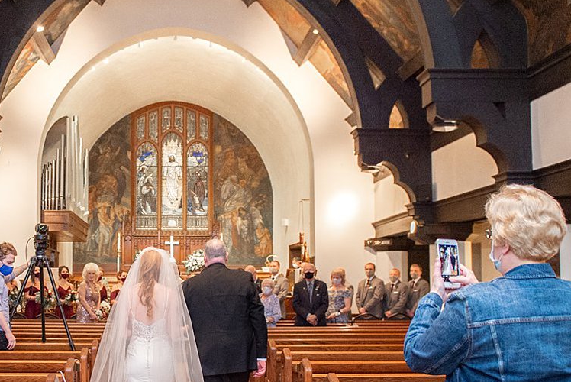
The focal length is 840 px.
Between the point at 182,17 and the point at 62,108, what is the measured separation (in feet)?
13.8

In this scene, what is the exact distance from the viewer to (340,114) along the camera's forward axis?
17209 mm

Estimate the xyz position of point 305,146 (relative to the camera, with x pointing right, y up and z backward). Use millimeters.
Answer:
(440, 1029, -19715)

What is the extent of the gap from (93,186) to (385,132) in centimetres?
1553

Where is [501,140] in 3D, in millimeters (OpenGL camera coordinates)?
(2445, 566, -10052)

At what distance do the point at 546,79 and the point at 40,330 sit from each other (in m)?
6.32

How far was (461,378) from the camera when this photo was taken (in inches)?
98.4

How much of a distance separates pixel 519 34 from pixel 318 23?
3.55 meters

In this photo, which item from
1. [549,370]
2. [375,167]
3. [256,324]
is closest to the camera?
[549,370]

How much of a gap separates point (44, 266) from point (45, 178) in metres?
11.3

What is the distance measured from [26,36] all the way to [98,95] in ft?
32.5

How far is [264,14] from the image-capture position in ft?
54.9

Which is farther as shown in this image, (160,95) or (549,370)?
(160,95)

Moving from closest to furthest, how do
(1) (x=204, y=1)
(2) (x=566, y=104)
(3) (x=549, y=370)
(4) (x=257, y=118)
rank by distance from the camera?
(3) (x=549, y=370) → (2) (x=566, y=104) → (1) (x=204, y=1) → (4) (x=257, y=118)

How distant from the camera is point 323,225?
18.0 metres

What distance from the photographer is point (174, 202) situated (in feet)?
89.6

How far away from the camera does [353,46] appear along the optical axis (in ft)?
42.9

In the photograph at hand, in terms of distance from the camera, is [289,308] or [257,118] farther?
[257,118]

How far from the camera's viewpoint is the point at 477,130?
1005 cm

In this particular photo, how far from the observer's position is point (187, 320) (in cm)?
539

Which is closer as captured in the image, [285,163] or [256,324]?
[256,324]

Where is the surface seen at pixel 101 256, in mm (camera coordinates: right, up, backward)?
(-5898, -2100, -26519)

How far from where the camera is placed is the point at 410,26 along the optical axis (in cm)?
1202
